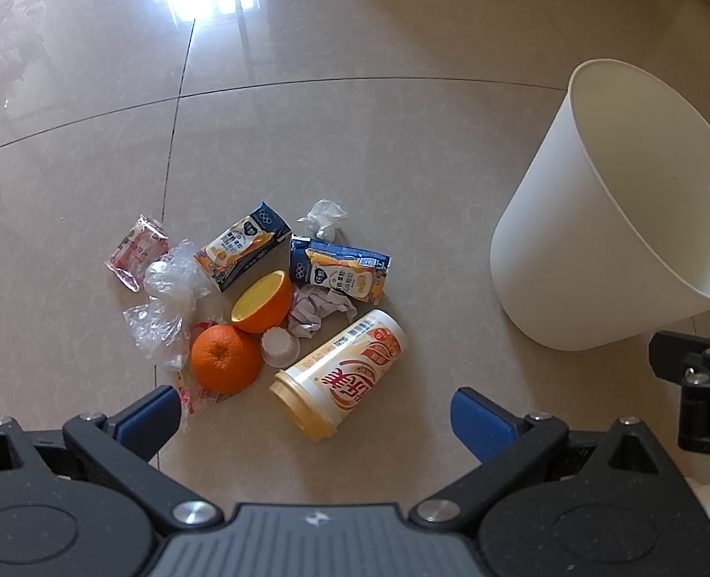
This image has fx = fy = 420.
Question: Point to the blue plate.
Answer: Can't see any blue plate

Question: does the camera sit more than 100 centimetres from the glossy beige tiled floor located at (377, 151)
Answer: No

Question: I'm trying to tell which is farther from the camera, the cream plastic drink cup or pixel (464, 268).
Answer: Pixel (464, 268)

Question: what depth is pixel (355, 378) at
Roughly is fine. Write numbers in words.
Answer: Forty-one centimetres

